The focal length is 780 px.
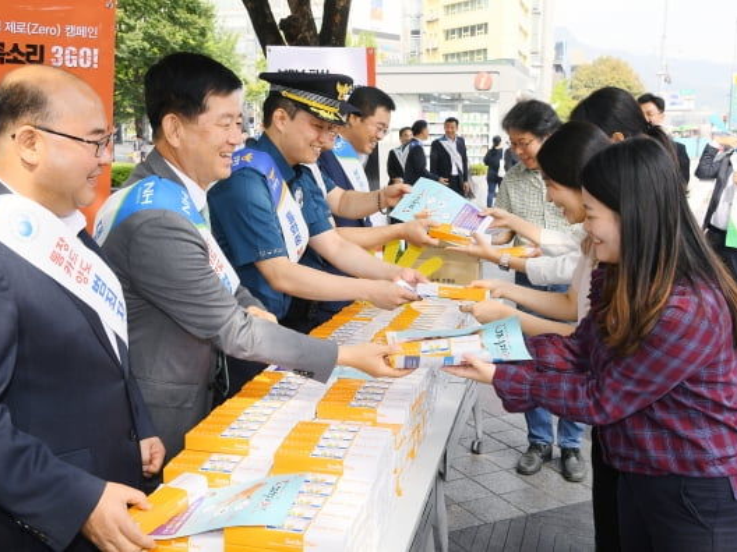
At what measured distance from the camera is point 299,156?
2.86m

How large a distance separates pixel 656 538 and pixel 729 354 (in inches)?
17.9

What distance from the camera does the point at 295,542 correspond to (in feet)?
4.20

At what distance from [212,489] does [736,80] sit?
3607 cm

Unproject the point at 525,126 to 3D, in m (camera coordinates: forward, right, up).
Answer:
(3.45, 0.69, 0.66)

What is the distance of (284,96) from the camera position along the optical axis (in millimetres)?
2797

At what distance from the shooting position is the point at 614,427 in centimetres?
184

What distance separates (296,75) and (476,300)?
102 cm

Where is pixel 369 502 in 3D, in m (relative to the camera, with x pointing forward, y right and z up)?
(1.44, 0.00, -0.42)

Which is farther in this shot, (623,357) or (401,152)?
(401,152)

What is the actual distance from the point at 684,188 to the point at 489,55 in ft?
218

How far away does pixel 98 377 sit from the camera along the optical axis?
1.53 metres

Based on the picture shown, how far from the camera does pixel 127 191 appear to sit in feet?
6.33

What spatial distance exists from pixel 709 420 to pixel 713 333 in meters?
0.21

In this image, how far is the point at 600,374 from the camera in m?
1.81

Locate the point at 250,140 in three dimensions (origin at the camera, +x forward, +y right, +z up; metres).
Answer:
(2.99, -0.45, 0.52)

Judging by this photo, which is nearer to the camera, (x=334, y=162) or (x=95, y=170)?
(x=95, y=170)

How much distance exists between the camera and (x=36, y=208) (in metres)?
1.47

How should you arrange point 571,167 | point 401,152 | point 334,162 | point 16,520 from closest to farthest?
point 16,520 → point 571,167 → point 334,162 → point 401,152

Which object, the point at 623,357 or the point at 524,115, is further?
the point at 524,115

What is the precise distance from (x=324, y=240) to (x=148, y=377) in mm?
1364

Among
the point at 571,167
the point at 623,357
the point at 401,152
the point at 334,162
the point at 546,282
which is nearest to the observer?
the point at 623,357

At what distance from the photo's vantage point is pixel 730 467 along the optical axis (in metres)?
1.70
